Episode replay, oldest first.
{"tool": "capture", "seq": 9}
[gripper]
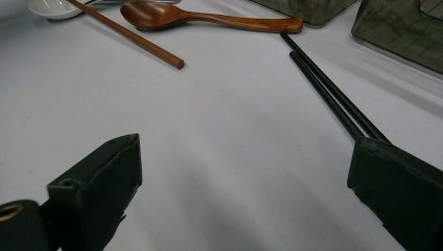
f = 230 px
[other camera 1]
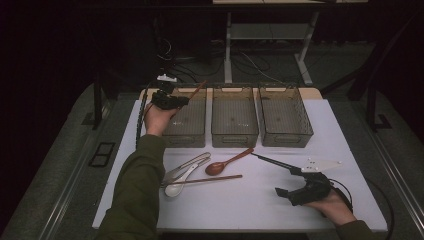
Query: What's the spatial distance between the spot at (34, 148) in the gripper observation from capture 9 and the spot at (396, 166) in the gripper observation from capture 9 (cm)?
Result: My estimate is 21 centimetres.
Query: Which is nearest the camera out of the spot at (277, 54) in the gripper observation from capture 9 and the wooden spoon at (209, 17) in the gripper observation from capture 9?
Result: The spot at (277, 54) in the gripper observation from capture 9 is closer to the camera.
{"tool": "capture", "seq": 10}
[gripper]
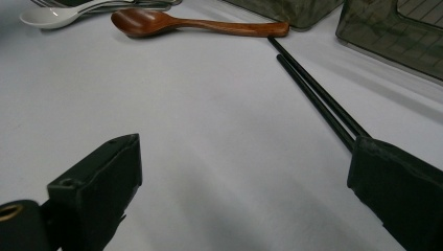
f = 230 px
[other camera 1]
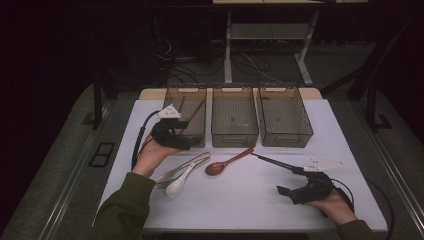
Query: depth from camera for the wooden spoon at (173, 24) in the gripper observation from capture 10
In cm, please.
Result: I'd estimate 22 centimetres.
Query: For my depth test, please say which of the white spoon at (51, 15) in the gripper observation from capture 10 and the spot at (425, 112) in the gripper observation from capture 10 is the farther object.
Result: Looks like the white spoon at (51, 15) in the gripper observation from capture 10.
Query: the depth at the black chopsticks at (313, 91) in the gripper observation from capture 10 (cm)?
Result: Its depth is about 16 centimetres.
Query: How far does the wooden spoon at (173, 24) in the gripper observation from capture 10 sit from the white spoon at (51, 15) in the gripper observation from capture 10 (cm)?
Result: I get 17 centimetres.
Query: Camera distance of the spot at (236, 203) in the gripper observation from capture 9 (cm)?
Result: I'd estimate 12 centimetres.
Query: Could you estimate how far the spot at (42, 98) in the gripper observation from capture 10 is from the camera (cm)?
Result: 21 centimetres or so.
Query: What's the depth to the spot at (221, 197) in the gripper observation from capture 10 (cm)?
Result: The depth is 12 centimetres.
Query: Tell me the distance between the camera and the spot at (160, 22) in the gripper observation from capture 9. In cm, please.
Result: That's 22 centimetres.
